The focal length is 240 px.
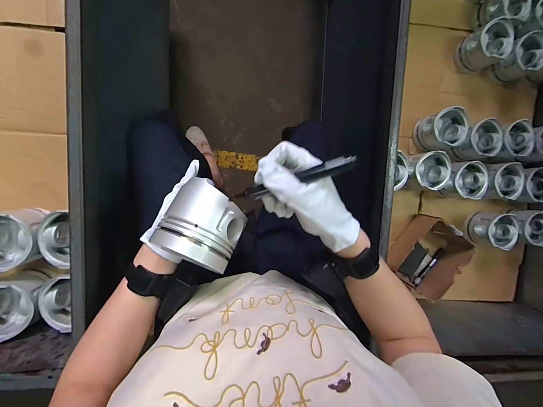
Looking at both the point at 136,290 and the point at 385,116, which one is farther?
the point at 385,116

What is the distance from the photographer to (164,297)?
1.151 ft

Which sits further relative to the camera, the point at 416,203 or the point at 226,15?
the point at 226,15

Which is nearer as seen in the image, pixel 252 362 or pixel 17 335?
pixel 252 362

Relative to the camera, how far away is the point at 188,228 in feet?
0.97

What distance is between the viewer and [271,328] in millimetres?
250

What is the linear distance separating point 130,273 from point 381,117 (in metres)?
0.50

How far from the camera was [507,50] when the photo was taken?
0.65 meters

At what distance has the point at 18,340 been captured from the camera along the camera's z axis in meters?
0.43

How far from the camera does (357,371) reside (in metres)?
0.21

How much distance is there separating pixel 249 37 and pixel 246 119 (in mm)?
346

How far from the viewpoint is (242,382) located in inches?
8.28

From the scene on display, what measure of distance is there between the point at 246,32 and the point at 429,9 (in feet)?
2.23

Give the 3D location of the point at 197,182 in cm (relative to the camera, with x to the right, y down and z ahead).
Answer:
(-9.5, -2.7, 30.6)

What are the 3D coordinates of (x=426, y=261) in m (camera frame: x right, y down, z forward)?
(0.483, 0.179, 0.745)

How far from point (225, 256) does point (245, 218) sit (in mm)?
56

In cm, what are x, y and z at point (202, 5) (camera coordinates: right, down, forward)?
(-28.3, -81.8, 98.6)

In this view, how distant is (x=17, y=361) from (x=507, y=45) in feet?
4.18

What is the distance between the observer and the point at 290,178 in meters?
0.23

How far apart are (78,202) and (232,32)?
99.5 cm

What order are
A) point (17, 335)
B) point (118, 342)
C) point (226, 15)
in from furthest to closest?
point (226, 15) > point (17, 335) > point (118, 342)

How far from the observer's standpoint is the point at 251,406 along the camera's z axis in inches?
7.71

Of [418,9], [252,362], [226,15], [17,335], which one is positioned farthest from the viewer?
[226,15]
